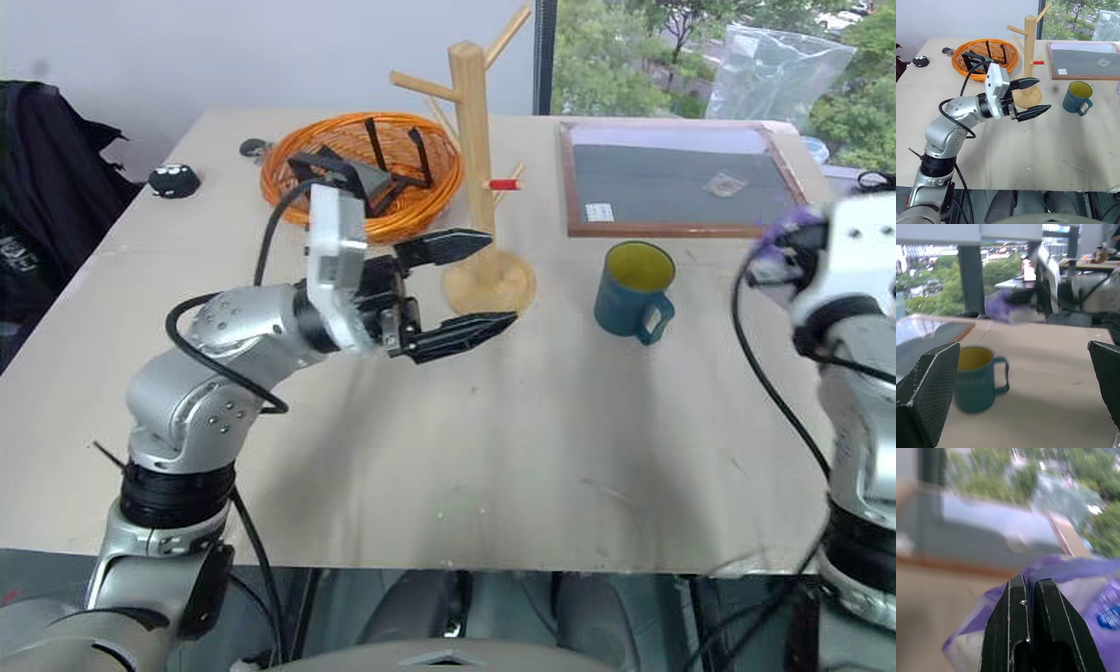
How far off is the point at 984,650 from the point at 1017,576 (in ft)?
0.128

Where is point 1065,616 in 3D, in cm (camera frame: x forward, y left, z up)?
(6.6, -1.9, -1.9)

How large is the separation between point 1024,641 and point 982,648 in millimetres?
13

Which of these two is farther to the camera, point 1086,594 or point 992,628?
point 1086,594

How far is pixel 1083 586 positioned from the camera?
11.4 cm

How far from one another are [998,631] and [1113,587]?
9.0 cm

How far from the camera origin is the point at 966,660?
3.91 inches

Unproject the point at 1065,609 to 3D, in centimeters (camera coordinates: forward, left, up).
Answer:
(6.8, -2.0, -1.7)

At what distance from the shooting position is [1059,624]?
0.207 ft

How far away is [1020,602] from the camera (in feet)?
0.235

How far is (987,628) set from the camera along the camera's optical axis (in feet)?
0.218

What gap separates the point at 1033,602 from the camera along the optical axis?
0.080m

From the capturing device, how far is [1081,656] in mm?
56

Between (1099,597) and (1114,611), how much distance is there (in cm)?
1.1

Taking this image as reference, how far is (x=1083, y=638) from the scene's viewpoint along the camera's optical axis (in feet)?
0.198

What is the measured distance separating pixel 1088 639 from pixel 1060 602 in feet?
0.049

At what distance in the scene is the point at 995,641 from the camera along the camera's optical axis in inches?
2.37

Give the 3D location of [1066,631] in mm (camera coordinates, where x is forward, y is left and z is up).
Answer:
(61, -18, -22)
